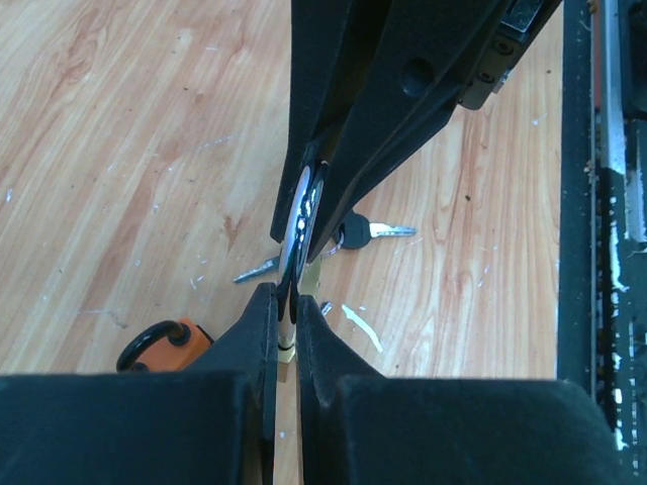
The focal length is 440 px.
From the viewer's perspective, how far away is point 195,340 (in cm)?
20.3

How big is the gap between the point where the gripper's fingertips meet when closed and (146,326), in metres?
0.13

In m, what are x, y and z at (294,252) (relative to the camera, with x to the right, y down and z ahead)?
(-0.008, 0.003, 0.120)

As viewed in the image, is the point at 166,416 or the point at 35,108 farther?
the point at 35,108

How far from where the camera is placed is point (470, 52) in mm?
122

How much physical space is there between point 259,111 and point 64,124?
0.14 metres

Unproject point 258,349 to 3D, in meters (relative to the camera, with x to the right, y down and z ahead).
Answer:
(-0.014, 0.023, 0.093)

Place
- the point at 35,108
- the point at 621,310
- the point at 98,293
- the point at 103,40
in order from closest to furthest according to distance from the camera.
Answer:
the point at 98,293, the point at 621,310, the point at 35,108, the point at 103,40

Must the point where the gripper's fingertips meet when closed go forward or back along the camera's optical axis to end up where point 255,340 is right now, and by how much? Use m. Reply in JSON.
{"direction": "back", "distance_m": 0.050}

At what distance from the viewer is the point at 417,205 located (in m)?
0.29

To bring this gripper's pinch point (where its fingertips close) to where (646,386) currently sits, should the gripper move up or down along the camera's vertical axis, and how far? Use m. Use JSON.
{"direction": "down", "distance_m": 0.060}

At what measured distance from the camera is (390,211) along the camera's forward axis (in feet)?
0.94

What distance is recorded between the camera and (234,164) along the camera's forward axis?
0.29 meters

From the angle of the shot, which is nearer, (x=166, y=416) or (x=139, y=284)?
(x=166, y=416)

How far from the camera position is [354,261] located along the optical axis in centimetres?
26.9

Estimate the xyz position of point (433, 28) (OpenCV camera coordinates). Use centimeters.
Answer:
(2.4, -4.6, 9.6)

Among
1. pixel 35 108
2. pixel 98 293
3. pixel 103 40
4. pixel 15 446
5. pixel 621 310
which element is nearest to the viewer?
pixel 15 446

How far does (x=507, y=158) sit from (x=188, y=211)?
8.68 inches

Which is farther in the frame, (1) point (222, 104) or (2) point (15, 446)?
(1) point (222, 104)

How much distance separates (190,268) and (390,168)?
0.15 meters

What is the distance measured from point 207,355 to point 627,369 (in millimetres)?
260

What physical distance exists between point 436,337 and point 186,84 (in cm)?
24.9

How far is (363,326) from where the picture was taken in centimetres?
25.2

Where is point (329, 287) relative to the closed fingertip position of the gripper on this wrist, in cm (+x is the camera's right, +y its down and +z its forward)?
(1.4, 0.7, 11.2)

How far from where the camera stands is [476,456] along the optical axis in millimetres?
31

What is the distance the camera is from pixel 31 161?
283 mm

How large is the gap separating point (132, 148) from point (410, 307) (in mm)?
212
